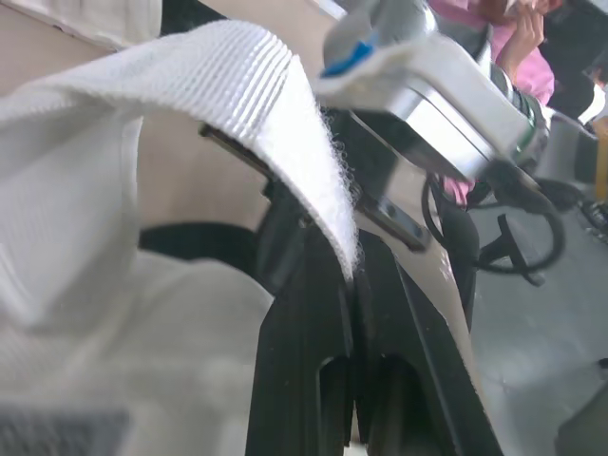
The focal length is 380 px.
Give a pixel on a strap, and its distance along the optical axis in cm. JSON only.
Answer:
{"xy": [275, 123], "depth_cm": 6.4}

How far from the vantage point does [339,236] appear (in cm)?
7.1

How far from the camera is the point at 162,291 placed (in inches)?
5.55

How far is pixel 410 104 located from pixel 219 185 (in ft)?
0.482

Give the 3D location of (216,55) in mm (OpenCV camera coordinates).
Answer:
(-15, -30, 66)

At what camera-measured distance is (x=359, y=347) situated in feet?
0.207

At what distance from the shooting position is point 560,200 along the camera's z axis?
30.1cm

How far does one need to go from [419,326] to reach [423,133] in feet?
0.227

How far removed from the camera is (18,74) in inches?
7.84

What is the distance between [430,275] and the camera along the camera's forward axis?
308 mm

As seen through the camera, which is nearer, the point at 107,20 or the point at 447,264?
the point at 107,20

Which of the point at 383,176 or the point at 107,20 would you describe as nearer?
the point at 383,176

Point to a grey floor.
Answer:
(531, 361)

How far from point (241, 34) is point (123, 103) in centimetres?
2.5

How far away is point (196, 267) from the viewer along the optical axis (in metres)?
0.157

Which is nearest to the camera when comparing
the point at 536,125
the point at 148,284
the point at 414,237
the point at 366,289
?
the point at 366,289

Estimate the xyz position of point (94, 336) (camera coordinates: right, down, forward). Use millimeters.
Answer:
(-67, 35, 118)

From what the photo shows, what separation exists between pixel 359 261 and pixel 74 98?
6.1 centimetres

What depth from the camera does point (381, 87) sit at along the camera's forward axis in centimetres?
11.8
